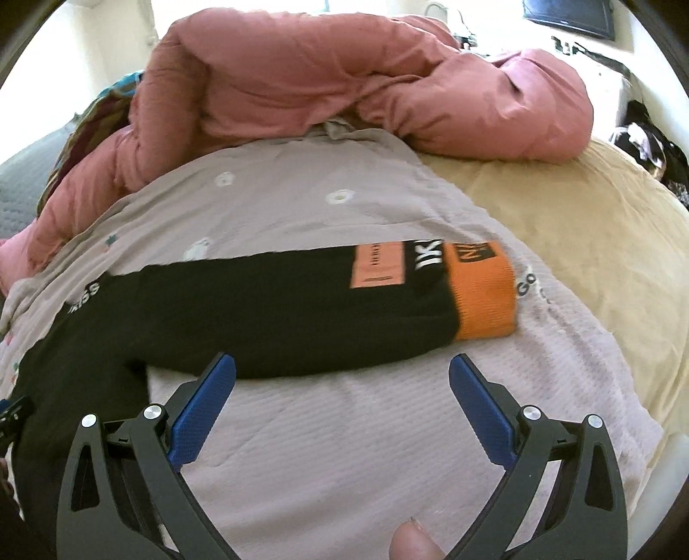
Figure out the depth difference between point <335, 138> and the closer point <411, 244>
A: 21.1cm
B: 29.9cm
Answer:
A
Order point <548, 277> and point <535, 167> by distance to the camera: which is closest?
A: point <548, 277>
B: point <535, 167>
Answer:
A
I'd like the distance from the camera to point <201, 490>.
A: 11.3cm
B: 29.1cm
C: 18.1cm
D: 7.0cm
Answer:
A
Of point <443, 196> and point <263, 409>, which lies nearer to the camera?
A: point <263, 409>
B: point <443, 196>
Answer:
A
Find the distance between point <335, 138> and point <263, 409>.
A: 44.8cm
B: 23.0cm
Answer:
A
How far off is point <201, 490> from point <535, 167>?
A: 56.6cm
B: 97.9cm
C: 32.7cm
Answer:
A
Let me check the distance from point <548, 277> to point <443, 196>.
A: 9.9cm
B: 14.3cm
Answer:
B
